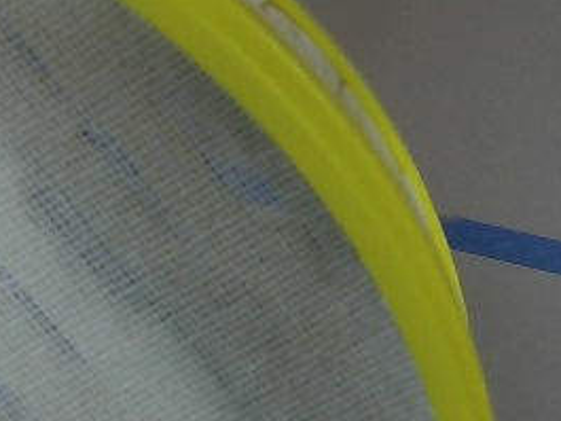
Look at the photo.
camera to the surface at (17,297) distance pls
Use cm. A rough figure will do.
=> 17 centimeters
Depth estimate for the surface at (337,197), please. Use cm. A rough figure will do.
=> 12 centimeters
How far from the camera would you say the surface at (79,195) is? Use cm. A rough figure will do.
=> 16 centimeters
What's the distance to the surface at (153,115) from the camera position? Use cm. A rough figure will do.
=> 15 centimeters
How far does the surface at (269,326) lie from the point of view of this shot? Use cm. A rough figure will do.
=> 16 centimeters
